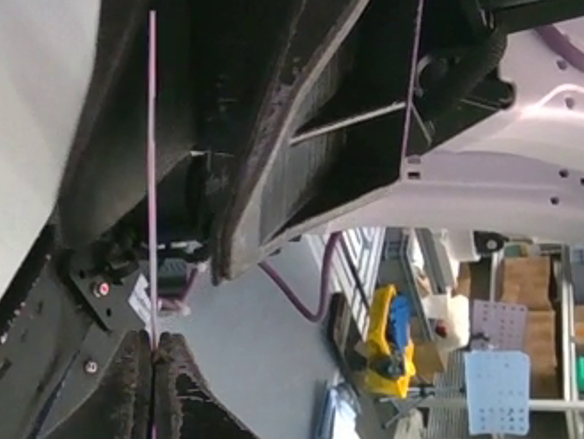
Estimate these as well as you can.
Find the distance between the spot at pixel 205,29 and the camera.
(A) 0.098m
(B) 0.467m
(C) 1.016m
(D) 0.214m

D

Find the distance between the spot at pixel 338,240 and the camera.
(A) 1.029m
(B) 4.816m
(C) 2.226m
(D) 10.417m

A

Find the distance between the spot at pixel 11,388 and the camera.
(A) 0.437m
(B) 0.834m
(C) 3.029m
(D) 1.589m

A

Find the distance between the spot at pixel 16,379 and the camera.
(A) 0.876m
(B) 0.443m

B

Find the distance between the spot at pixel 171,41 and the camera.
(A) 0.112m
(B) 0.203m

B

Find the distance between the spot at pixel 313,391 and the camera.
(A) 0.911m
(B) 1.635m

A

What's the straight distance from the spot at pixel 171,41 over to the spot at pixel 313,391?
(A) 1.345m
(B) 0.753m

B

